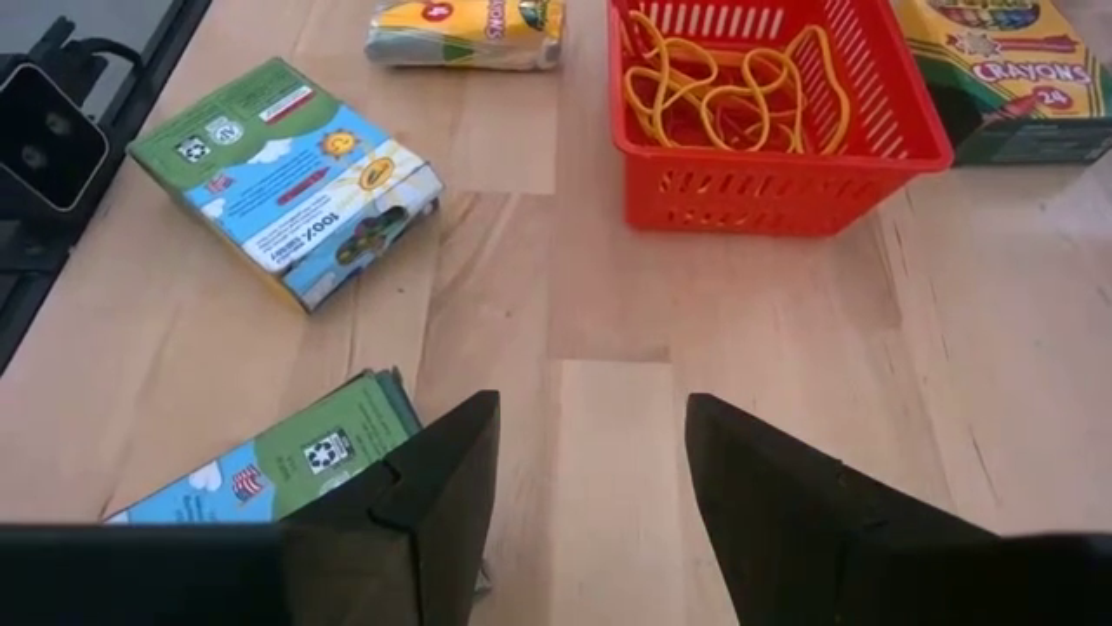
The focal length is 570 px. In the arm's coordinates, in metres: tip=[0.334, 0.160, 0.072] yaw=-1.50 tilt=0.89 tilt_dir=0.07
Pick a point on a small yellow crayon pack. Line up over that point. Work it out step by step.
Small yellow crayon pack: at (468, 32)
Spot straight below the gripper: (581, 508)
Offset right in the picture ~ -0.049 m
Offset up in the picture ~ 0.211 m
Picture right, in the arm's axes = (cos(yaw), sin(yaw)) = (cos(-1.50), sin(-1.50)) = (0.071, -0.997)
Picture up, in the arm's axes = (-sin(yaw), cos(yaw)) = (0.997, 0.071)
Move = offset right * picture right + offset up * picture up = -0.049 * (0.071, -0.997) + 0.211 * (0.997, 0.071) = (0.207, 0.064) m
Target = tip + move = (0.334, 0.160) + (0.207, 0.064) = (0.541, 0.224) m
Distance to move = sqrt(0.207**2 + 0.064**2) = 0.217 m
Lined up before moving (within 0.02 m)? 0.217 >= 0.02, so no
